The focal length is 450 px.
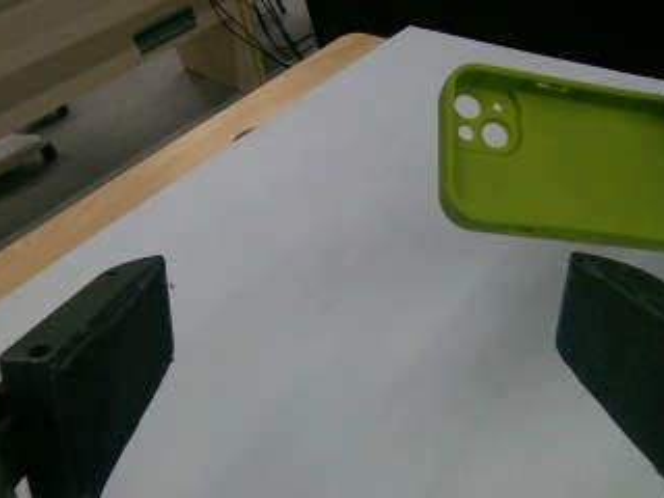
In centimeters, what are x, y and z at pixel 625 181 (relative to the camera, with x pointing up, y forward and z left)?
(3.1, 20.8, -13.4)

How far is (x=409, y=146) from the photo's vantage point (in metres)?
0.402

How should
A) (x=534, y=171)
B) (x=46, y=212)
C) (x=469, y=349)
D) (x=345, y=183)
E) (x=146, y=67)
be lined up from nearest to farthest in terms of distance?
(x=534, y=171) → (x=469, y=349) → (x=345, y=183) → (x=46, y=212) → (x=146, y=67)

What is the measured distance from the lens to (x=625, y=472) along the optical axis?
21.8 cm

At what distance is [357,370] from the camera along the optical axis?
0.272 meters

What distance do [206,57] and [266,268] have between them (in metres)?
1.747

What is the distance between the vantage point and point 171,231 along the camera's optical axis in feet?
1.238

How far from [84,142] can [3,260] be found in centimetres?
154.6

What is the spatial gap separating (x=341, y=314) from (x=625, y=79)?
0.347 meters

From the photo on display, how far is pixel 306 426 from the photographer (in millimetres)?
254

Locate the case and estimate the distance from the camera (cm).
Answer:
(594, 164), 20.8 cm

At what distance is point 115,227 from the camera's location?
39.2 cm

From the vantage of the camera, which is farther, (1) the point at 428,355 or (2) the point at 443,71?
(2) the point at 443,71

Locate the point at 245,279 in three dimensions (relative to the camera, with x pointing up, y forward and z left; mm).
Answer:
(-22, 332, 64)

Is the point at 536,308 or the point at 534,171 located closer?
the point at 534,171

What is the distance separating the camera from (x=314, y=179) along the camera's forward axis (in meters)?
0.393

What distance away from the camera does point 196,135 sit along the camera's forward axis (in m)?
0.511
